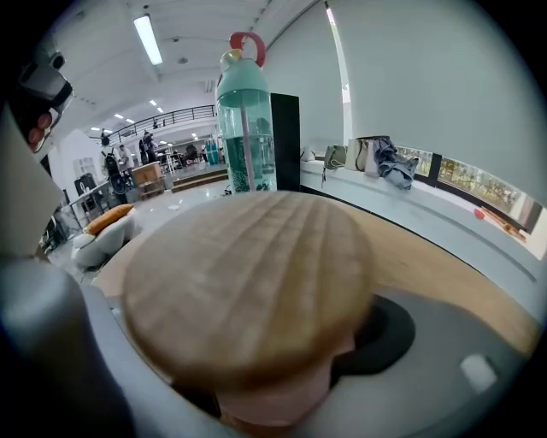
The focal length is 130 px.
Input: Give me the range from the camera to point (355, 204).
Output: 102.0 cm
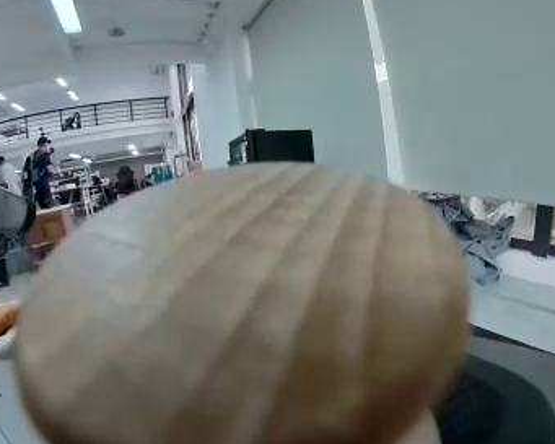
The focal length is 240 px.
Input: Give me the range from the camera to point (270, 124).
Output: 256.0 cm
